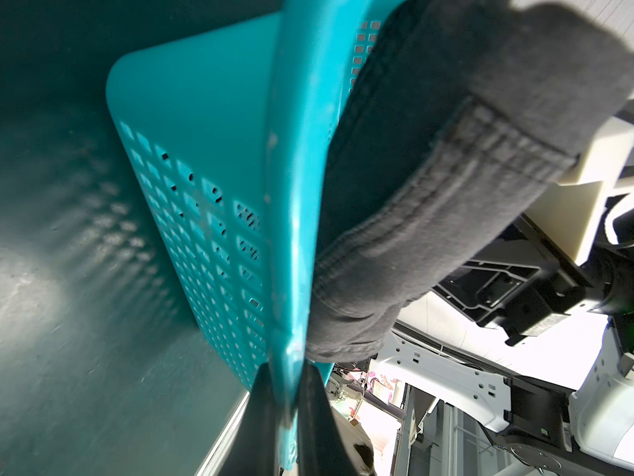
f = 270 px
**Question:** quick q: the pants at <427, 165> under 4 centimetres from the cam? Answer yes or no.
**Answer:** No.

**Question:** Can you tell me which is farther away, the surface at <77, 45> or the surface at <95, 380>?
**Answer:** In this photo, of the surface at <77, 45> and the surface at <95, 380>, the more distant one is the surface at <95, 380>.

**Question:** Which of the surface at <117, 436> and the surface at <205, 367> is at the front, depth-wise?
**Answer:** For the surface at <117, 436> versus the surface at <205, 367>, closer to the camera is the surface at <117, 436>.

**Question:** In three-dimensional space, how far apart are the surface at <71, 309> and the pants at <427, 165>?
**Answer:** The Euclidean distance from the surface at <71, 309> to the pants at <427, 165> measures 14.4 centimetres.

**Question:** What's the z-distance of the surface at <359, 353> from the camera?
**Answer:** From the viewpoint of this photo, the surface at <359, 353> is 12.9 centimetres away.

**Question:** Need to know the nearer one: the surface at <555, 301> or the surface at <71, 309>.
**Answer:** Checking the surface at <555, 301> against the surface at <71, 309>, the one with less depth is the surface at <71, 309>.

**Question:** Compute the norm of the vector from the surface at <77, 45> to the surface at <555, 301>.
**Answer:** The straight-line distance between the surface at <77, 45> and the surface at <555, 301> is 28.7 centimetres.

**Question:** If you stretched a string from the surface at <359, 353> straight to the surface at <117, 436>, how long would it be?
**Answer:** The surface at <359, 353> and the surface at <117, 436> are 16.0 centimetres apart.

